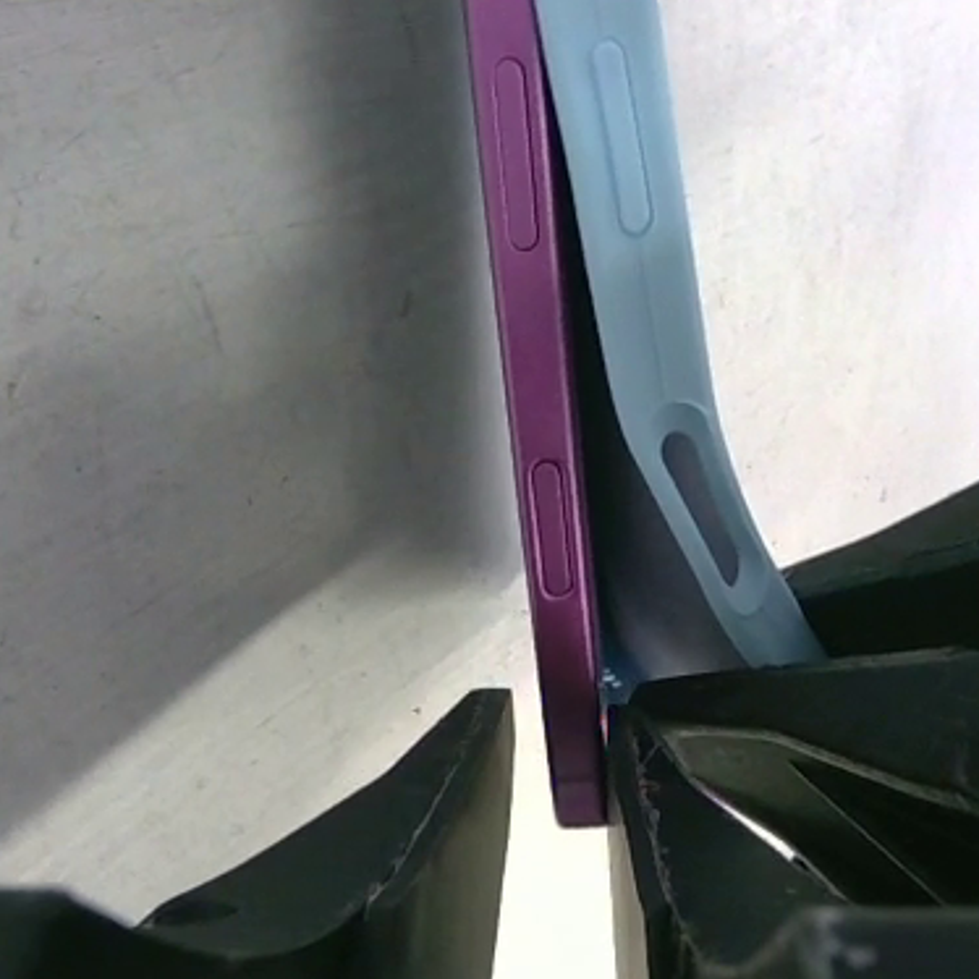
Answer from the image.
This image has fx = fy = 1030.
Measured left/right from the fingertips, the pink phone case located at [509, 79] sits 0.2 inches to the left.
The forward offset of the pink phone case located at [509, 79] from the gripper's fingertips along the approach axis is 1.8 inches.
